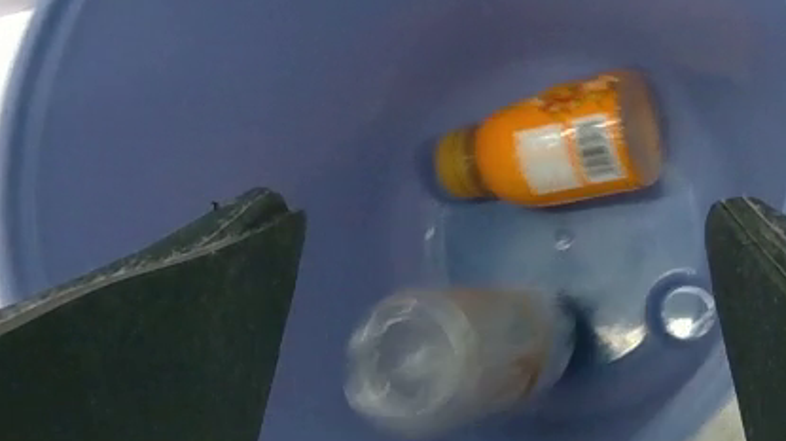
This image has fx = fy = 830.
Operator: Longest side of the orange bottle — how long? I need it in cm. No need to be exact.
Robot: about 13 cm
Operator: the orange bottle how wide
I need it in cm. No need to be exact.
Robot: about 6 cm
